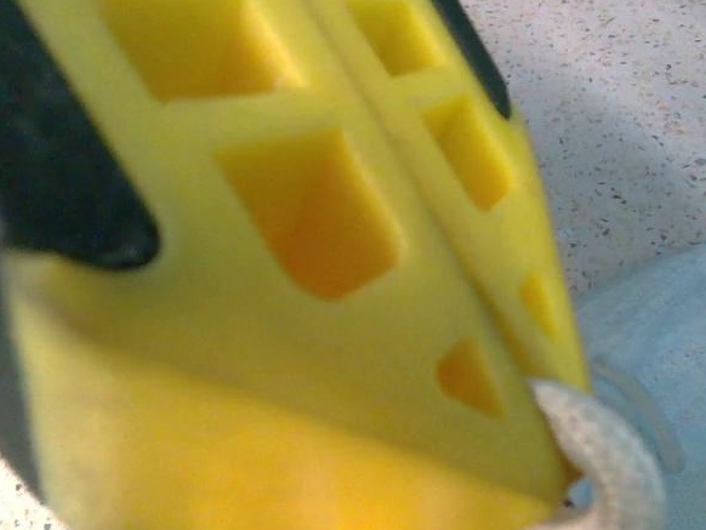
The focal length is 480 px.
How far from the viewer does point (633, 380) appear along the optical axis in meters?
0.127

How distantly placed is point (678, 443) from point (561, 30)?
0.226 metres

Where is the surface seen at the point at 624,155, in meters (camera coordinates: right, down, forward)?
(0.124, -0.050, 0.211)

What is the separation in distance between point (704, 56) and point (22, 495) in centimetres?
37.7

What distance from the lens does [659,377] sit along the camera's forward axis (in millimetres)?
132

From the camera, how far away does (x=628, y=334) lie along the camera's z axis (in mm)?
136

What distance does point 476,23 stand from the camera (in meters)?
0.280

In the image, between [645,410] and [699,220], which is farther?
[699,220]

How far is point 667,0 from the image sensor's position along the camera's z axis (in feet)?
0.817

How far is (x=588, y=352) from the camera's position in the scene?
0.135 meters

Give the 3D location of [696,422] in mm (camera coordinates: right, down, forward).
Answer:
(98, 45, 131)

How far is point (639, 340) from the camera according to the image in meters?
0.133

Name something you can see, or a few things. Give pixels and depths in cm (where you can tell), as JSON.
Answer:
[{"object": "shoe", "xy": [685, 354], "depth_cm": 13.9}, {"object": "thick white lace", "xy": [604, 462]}]

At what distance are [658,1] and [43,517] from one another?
39.1 centimetres

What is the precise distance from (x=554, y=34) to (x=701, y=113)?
9.0cm

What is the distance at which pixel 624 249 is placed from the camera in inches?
7.51

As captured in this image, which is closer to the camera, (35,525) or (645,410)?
(645,410)

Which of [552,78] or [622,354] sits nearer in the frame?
[622,354]
